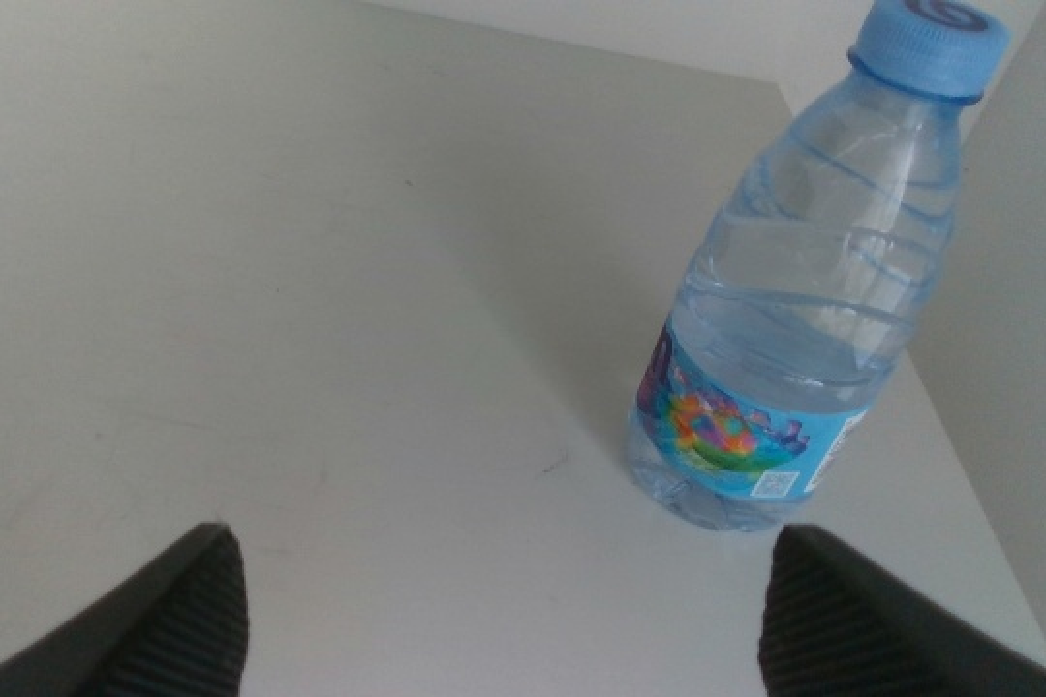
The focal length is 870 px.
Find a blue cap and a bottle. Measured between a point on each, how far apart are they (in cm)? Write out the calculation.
Blue cap: pixel (932, 41), depth ~ 19.6 cm
Bottle: pixel (816, 264), depth ~ 22.8 cm
Gap in the image plane ~ 4.8 cm
Depth gap = 22.8 - 19.6 = 3.2 cm
Distance = sqrt(gap in the image plane**2 + depth gap**2) = sqrt(4.8**2 + 3.2**2) = 5.8 cm
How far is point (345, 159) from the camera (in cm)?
42.6
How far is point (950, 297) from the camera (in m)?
0.60
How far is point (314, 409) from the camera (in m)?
0.30
